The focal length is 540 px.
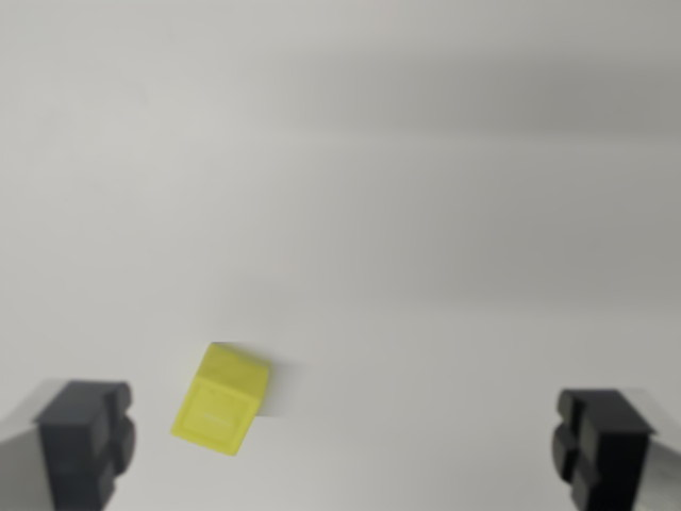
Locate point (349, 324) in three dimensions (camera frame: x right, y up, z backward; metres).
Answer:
(0.001, -0.056, -0.452)

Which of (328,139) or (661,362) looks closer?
(328,139)

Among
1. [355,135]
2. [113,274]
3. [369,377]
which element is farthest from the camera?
[369,377]

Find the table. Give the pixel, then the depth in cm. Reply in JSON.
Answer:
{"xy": [350, 159], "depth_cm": 41.1}

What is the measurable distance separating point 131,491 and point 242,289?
0.226 meters

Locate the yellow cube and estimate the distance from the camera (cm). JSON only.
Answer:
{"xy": [220, 399], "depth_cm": 41.2}

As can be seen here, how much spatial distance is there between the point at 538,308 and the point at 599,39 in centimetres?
20.9

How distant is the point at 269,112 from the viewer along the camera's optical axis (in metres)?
0.399

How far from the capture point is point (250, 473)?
1.621 feet

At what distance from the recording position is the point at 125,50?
1.259ft

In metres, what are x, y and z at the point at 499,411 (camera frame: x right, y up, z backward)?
(0.134, -0.137, -0.482)

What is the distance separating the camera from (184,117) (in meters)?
0.399

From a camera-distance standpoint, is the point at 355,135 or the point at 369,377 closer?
the point at 355,135

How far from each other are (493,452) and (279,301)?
0.242 meters

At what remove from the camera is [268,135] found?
1.325 ft

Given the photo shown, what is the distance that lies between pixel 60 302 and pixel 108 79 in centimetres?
18.2

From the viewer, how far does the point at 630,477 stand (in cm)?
9.1

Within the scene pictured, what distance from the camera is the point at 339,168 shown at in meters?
0.413

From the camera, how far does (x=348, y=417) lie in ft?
1.572
